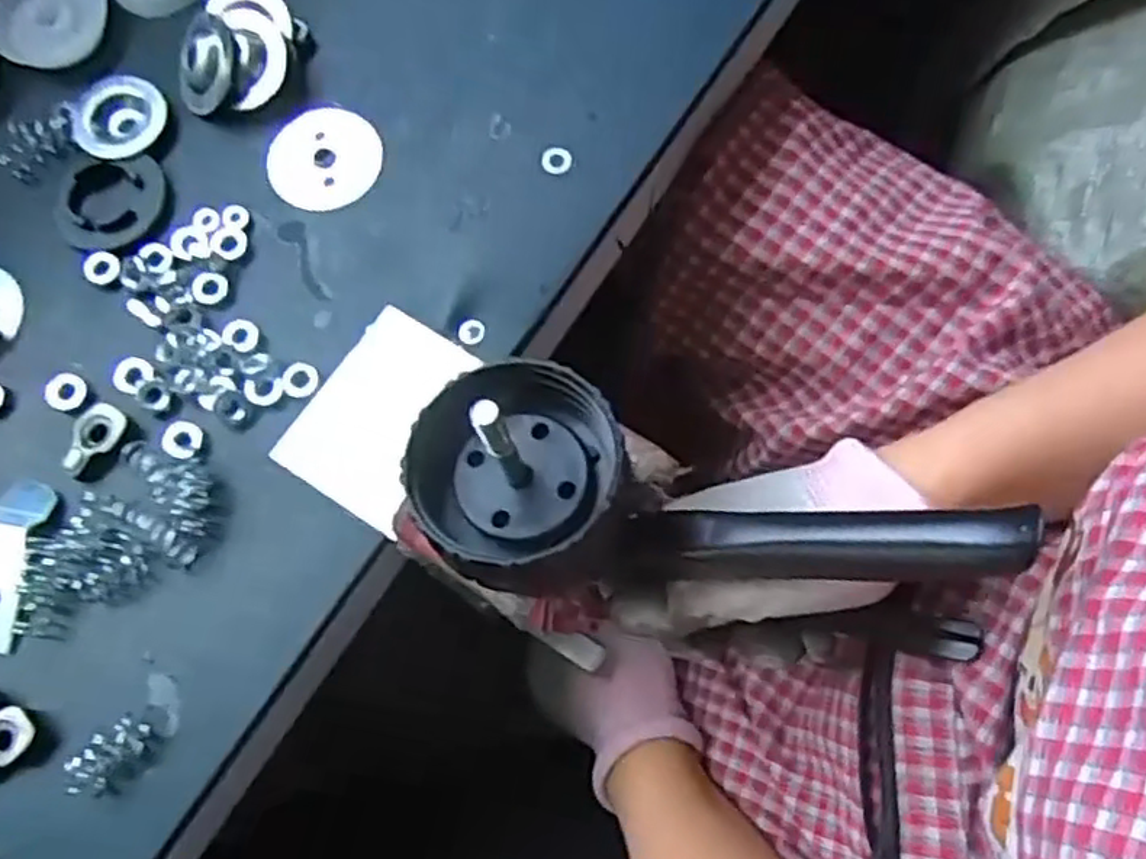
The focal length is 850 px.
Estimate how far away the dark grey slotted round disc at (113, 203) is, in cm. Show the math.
Edges: (57, 203), (168, 203)
True size ≈ 4.6 cm
Apparent size = 168 − 57 = 111 px
Depth = focal length × true size ÷ apparent size = 850 × 4.6 ÷ 111 = 35.2 cm
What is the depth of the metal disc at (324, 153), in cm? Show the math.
Edges: (265, 159), (383, 159)
True size ≈ 4.8 cm
Apparent size = 383 − 265 = 118 px
Depth = focal length × true size ÷ apparent size = 850 × 4.8 ÷ 118 = 34.6 cm
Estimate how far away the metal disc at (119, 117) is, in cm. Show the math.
Edges: (70, 117), (168, 117)
True size ≈ 4.1 cm
Apparent size = 168 − 70 = 98 px
Depth = focal length × true size ÷ apparent size = 850 × 4.1 ÷ 98 = 35.6 cm
